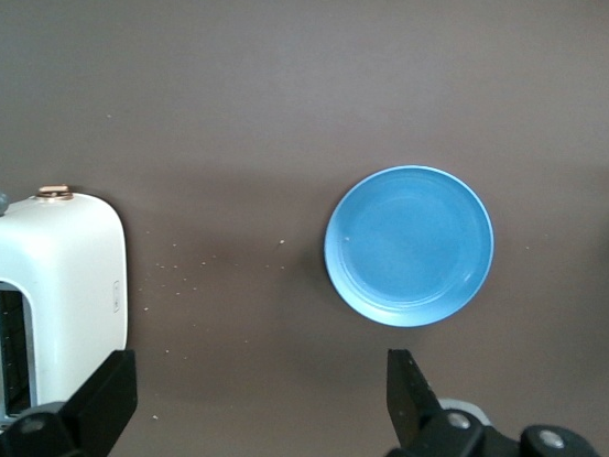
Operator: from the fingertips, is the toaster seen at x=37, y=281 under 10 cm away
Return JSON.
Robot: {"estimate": false}
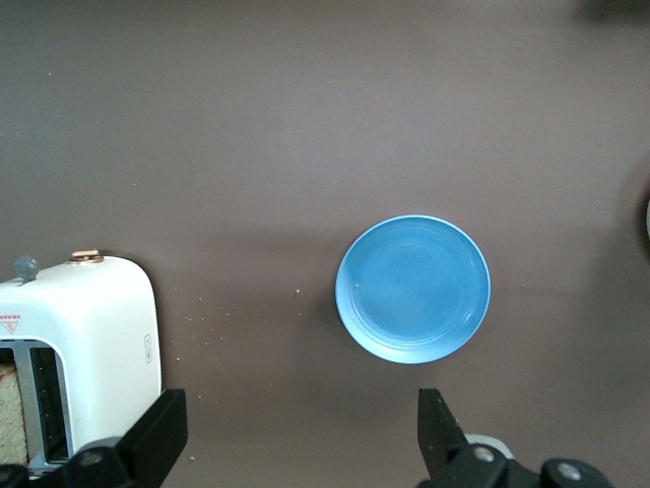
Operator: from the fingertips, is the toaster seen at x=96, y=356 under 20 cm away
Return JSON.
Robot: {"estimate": false}
